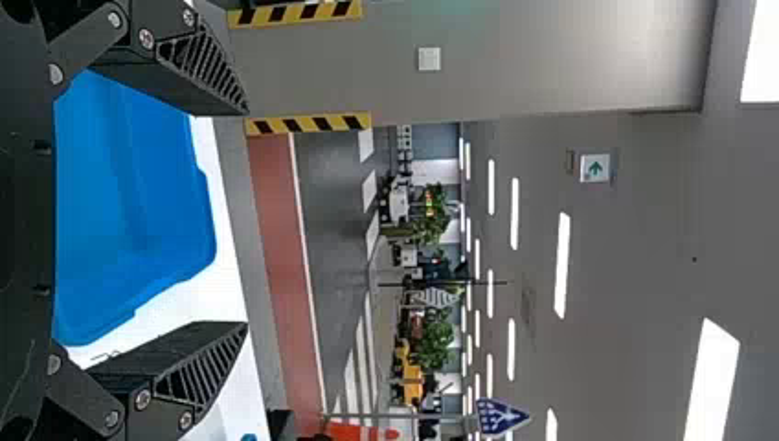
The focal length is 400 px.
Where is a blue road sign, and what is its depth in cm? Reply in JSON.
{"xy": [496, 416], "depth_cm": 374.5}
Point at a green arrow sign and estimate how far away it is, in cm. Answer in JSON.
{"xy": [594, 168], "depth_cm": 327.0}
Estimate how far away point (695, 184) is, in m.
2.308
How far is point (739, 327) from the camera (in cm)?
203.2
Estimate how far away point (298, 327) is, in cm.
339.7
